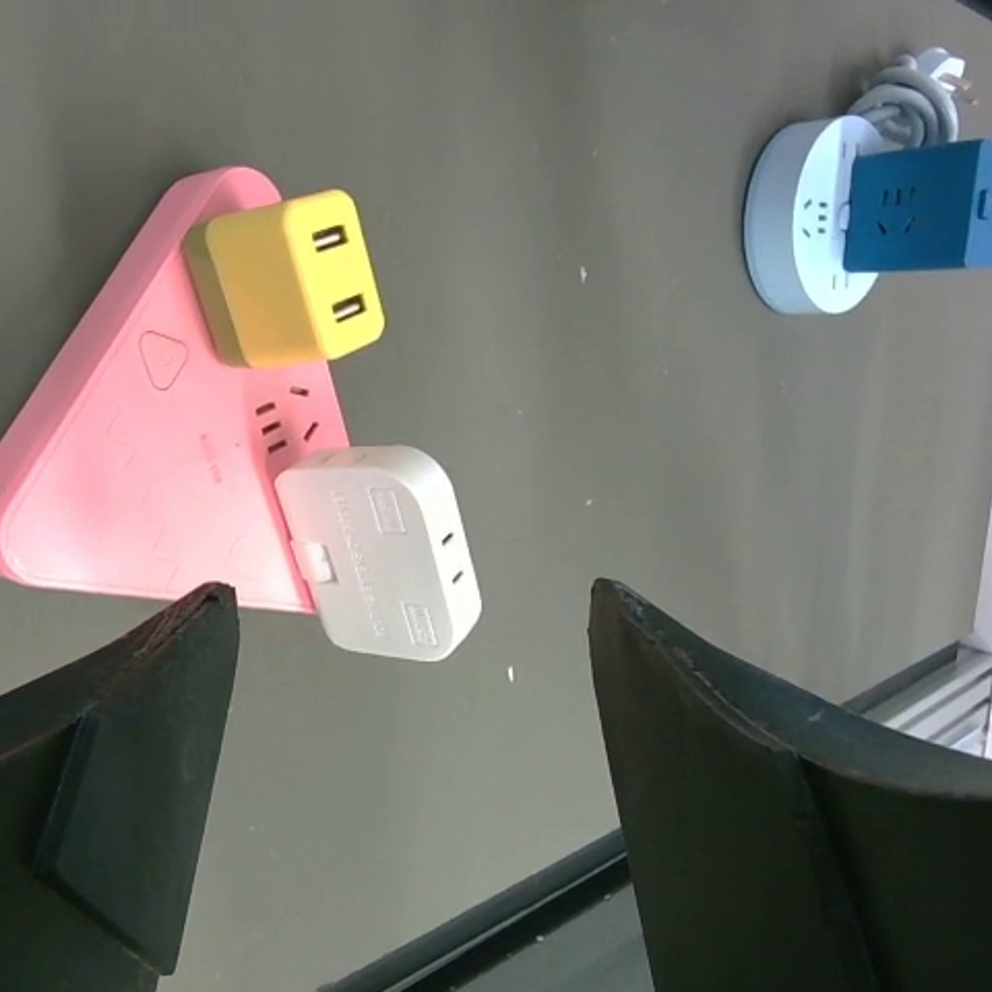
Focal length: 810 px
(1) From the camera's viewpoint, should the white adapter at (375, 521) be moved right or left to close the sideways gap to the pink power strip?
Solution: left
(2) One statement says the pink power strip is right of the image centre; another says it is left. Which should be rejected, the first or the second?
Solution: the first
